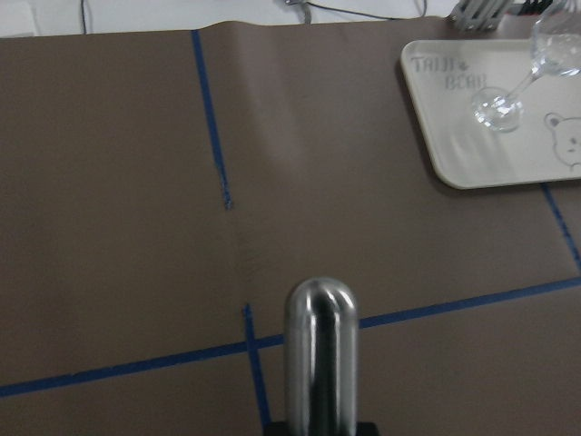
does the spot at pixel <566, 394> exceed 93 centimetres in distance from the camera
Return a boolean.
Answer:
false
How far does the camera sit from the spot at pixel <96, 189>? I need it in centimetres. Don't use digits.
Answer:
forty-five centimetres
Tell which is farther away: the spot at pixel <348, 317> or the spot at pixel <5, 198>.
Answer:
the spot at pixel <5, 198>
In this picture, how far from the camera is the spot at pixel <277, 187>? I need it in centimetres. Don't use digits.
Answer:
forty-eight centimetres
